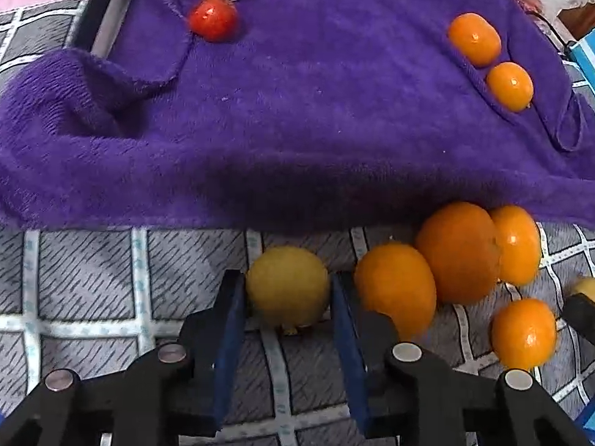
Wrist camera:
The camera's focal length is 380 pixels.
1. Before the grasp: does the yellow fruit fit within a 1 centimeter grip aperture?
no
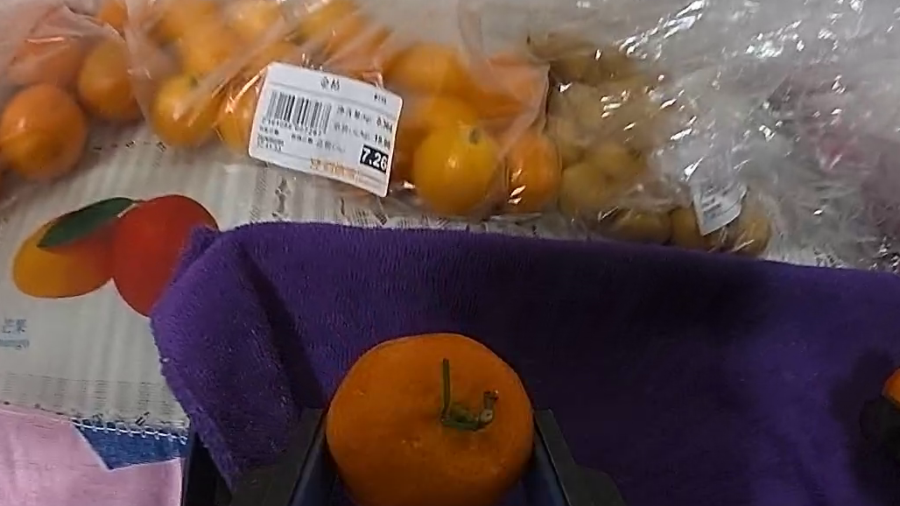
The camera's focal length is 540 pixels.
2. Before the grasp: does the stemmed mandarin fit within a 3 centimeters grip aperture?
no
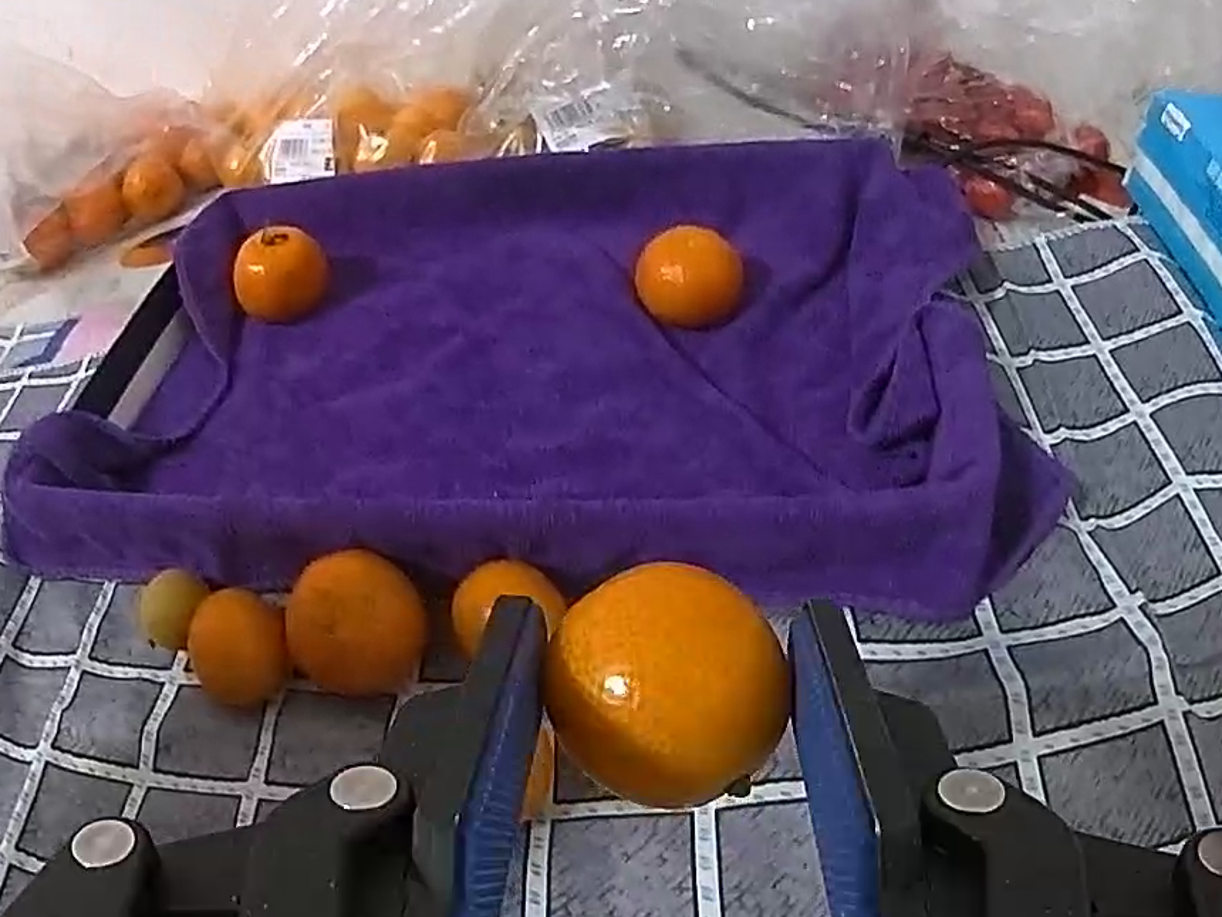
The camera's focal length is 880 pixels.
3. Before the grasp: does the large orange fit within a 1 centimeter grip aperture?
no
